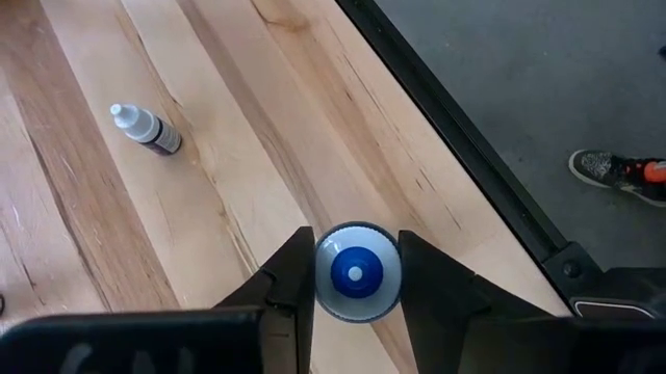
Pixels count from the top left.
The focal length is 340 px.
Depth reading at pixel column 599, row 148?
100.3cm.
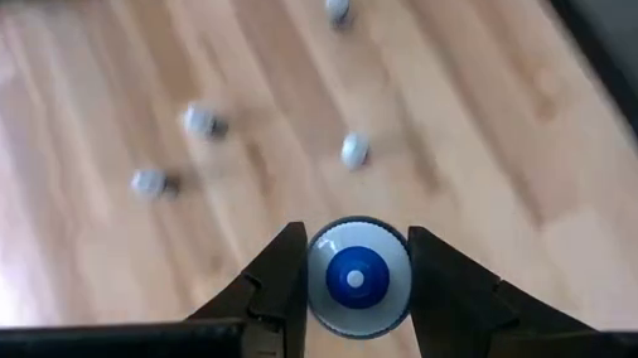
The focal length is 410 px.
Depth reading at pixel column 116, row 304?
35.1cm.
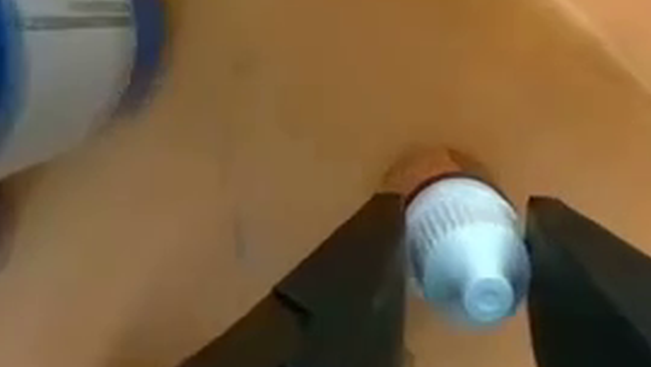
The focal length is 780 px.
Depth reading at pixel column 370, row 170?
13.7cm.
